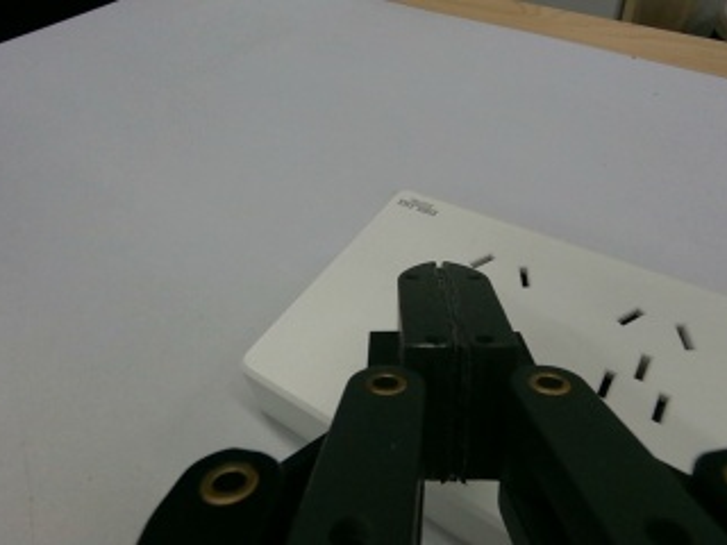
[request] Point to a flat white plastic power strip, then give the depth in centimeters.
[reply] [698, 341], 11.9 cm
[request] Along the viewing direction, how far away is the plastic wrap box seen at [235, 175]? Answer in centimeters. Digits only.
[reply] can't see any plastic wrap box
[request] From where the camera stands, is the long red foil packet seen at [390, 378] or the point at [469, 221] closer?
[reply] no long red foil packet in view
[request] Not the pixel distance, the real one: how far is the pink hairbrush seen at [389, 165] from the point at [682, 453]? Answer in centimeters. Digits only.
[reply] not in the image
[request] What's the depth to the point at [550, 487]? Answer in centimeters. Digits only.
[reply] 5.7
